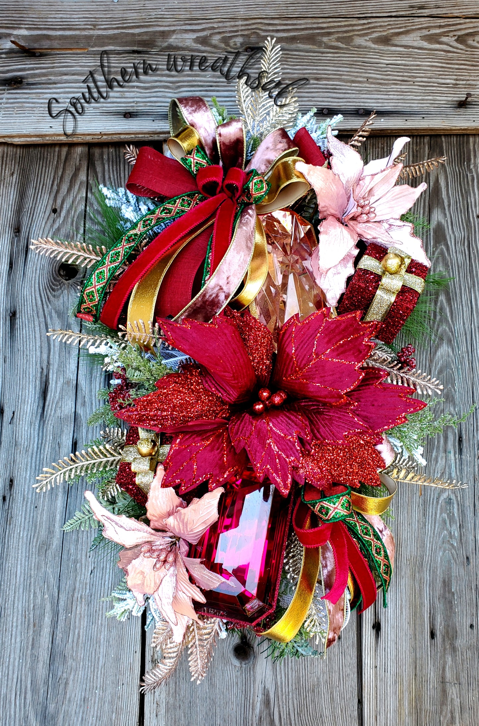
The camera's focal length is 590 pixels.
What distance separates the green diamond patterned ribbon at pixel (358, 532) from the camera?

67 cm

